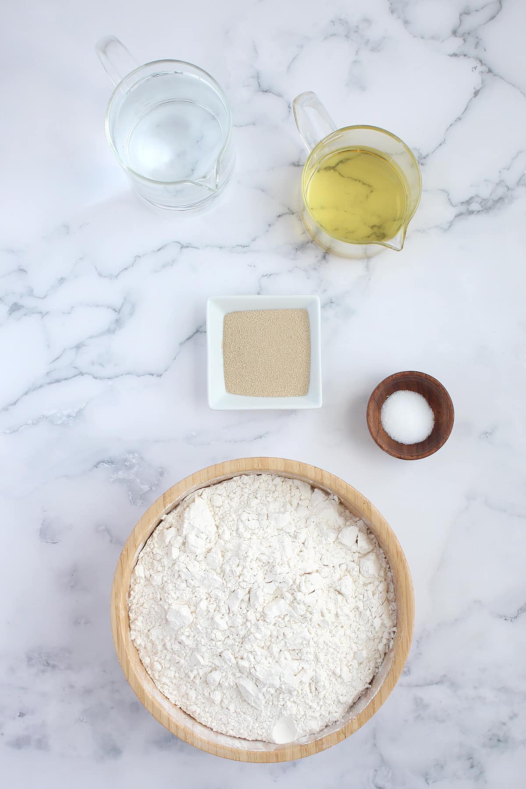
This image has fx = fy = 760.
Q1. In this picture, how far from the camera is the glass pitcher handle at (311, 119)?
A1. About 652 mm from the camera.

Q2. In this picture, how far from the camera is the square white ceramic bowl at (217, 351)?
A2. About 660 mm from the camera.

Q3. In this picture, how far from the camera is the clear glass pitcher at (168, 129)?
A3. About 664 mm from the camera.

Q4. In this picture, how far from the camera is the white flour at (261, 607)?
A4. About 560 mm from the camera.

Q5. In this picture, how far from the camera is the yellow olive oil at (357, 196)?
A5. About 652 mm from the camera.

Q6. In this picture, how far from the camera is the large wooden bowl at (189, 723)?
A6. About 574 mm from the camera.

